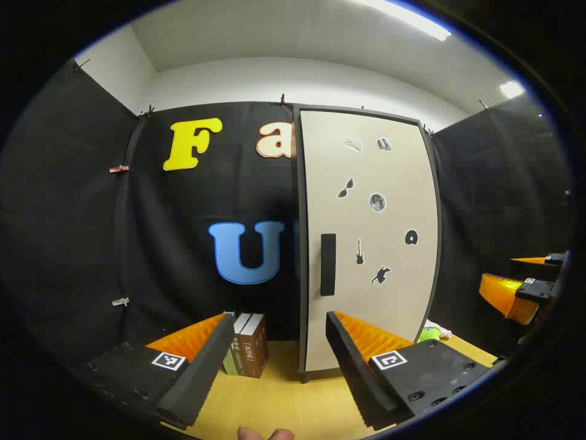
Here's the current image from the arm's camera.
Looking through the camera, pixel column 379, row 125 is about 42 cm away.
Looking through the camera, pixel column 284, row 265 is about 83 cm away.
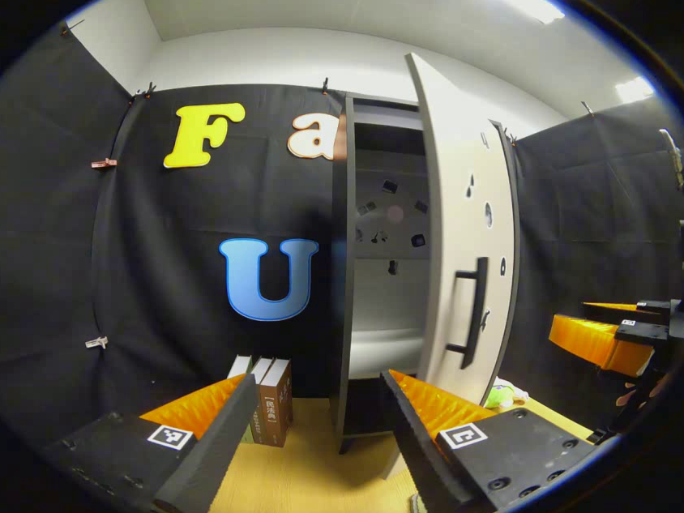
Looking through the camera, pixel column 168, row 160 is about 70 cm away.
Looking through the camera, pixel column 181, row 134 is about 71 cm away.
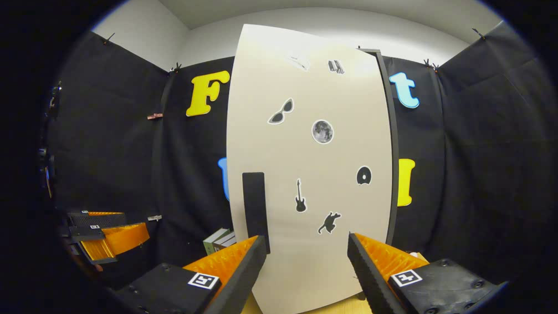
Looking through the camera, pixel column 186, row 50 is about 84 cm away.
Looking through the camera, pixel column 223, row 112 is about 82 cm away.
